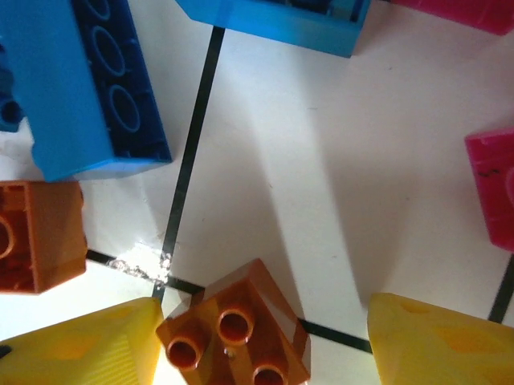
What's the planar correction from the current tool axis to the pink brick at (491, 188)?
6.0cm to the right and 3.7cm up
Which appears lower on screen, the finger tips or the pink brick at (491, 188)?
the finger tips
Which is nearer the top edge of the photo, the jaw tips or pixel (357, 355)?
the jaw tips
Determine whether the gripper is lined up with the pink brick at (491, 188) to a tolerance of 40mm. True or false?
false
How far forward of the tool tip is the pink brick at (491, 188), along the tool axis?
about 0.7cm
